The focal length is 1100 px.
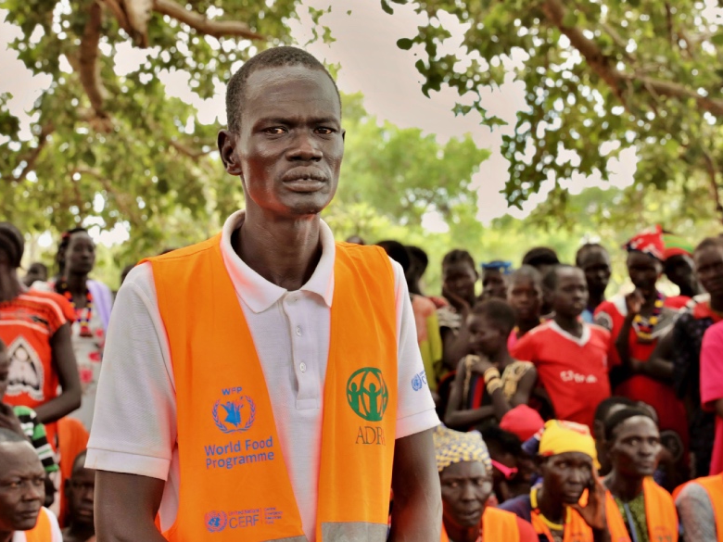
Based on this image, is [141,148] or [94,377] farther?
[141,148]

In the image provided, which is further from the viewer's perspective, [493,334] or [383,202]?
[383,202]

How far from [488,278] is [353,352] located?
18.9 feet

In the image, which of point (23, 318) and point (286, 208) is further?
point (23, 318)

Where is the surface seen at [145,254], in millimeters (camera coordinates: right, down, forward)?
(-1854, -143, 9422)

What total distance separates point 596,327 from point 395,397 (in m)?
4.62

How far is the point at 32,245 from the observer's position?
535 inches

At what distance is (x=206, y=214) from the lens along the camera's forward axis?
30.1 feet

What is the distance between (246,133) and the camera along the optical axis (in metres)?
1.90

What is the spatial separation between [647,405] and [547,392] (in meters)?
0.57

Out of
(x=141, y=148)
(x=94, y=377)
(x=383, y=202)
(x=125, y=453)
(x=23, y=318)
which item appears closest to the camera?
(x=125, y=453)

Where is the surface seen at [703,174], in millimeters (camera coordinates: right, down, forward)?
(3021, -850, 9683)

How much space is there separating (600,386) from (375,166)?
21.5 m

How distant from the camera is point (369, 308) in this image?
195cm

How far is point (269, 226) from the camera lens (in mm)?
1928

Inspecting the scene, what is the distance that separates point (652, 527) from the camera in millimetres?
5174

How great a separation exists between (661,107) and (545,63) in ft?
2.66

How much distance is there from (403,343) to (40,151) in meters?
7.13

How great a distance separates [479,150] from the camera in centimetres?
2505

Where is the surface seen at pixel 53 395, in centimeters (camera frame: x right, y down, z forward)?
(-154, 62, 549)

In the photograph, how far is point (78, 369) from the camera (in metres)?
6.07

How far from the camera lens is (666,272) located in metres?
7.14

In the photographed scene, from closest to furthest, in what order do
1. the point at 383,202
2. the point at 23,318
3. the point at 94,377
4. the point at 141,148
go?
the point at 23,318 < the point at 94,377 < the point at 141,148 < the point at 383,202
